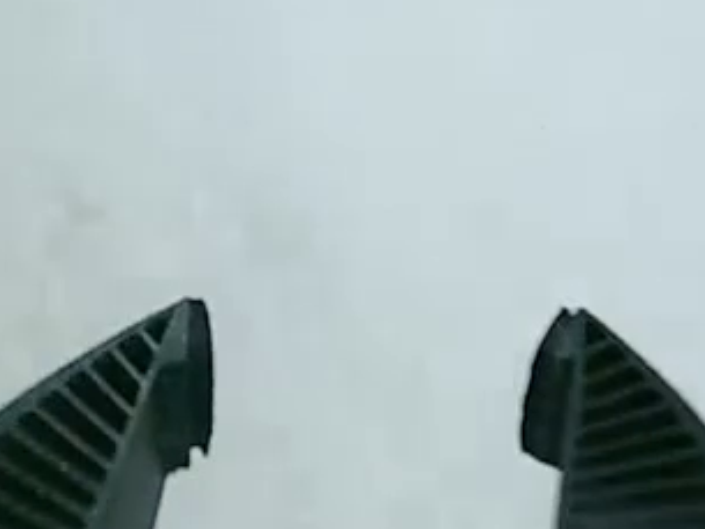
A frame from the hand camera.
As for pixel x=567, y=239 and pixel x=121, y=527, the farther away is pixel x=567, y=239.
Of pixel x=595, y=423 and pixel x=368, y=211, the lower depth value goes to pixel x=595, y=423.
Pixel x=368, y=211 and pixel x=294, y=204 sit about 1.0 inches from each other.
Seen from the camera, pixel x=280, y=33 lies at a depth of 15.3 inches.
The camera depth at pixel x=294, y=204 is 14.1 inches.
The camera depth at pixel x=63, y=317 is 13.2 inches.
